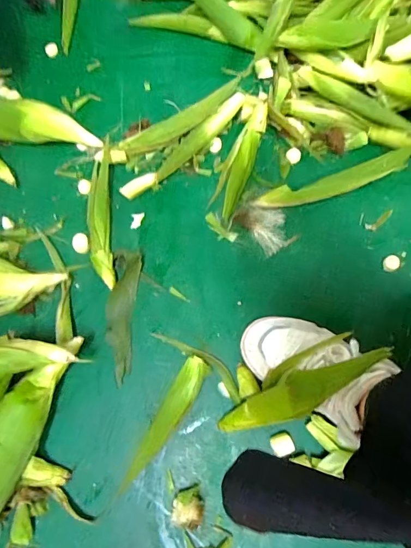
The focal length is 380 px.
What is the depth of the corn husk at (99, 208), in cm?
60.4
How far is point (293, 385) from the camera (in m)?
0.44
